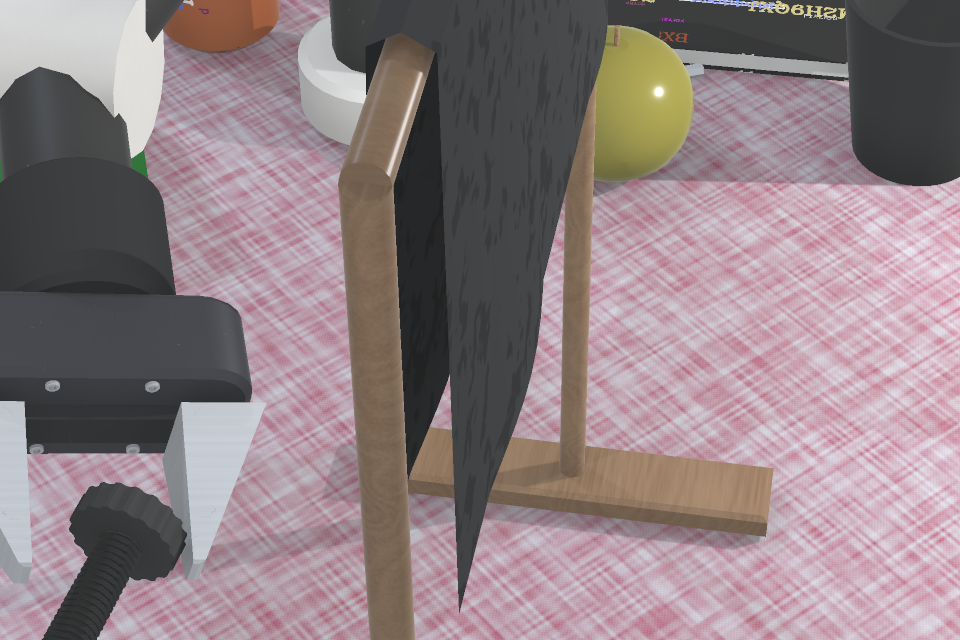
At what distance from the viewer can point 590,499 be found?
0.911m

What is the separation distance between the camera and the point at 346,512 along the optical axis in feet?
3.023

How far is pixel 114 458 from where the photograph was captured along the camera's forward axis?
944 mm

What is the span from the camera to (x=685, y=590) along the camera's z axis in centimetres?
89.0

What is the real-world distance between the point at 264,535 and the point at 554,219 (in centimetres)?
30.8

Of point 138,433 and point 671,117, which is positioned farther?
point 671,117

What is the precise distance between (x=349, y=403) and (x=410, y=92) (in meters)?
0.542

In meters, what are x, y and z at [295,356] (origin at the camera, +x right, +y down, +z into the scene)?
(-0.080, 0.016, 0.987)

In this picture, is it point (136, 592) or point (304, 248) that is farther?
point (304, 248)

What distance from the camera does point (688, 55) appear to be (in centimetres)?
112.9

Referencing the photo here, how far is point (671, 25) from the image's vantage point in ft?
3.732

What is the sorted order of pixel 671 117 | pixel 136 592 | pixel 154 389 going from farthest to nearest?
pixel 671 117, pixel 136 592, pixel 154 389

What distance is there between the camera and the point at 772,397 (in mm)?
966

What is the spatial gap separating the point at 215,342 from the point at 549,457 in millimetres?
185

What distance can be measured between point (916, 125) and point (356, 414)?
628 mm

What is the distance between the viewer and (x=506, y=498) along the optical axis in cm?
91.8

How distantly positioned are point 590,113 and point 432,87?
0.888ft

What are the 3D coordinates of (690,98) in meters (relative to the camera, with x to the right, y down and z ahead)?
(0.096, -0.101, 1.044)

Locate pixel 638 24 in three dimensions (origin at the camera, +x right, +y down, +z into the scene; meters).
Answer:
(0.079, -0.147, 1.139)

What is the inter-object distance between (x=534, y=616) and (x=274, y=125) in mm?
326

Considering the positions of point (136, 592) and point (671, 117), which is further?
point (671, 117)

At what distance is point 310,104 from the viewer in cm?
108.7

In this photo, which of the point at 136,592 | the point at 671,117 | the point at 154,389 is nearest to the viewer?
the point at 154,389
